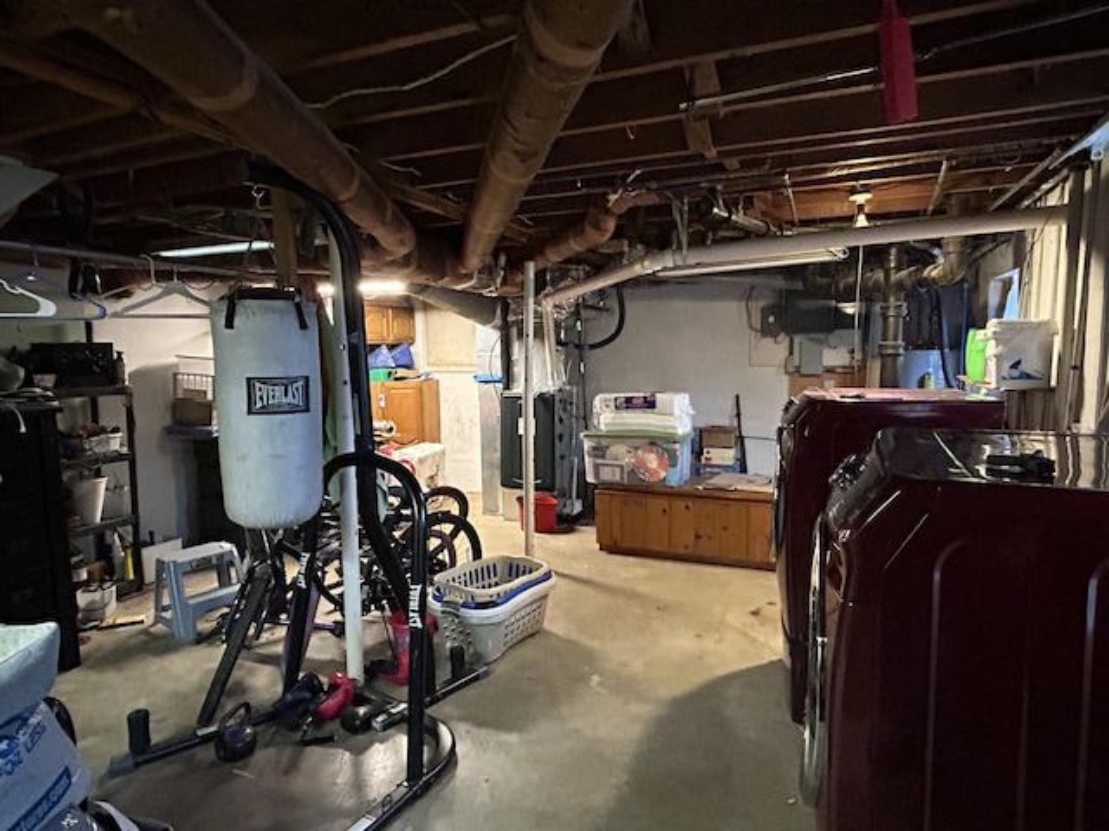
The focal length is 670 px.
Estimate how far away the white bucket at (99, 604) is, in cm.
378.5
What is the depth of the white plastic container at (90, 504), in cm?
397.1
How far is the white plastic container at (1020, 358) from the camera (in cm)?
278.7
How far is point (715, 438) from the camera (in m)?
5.68
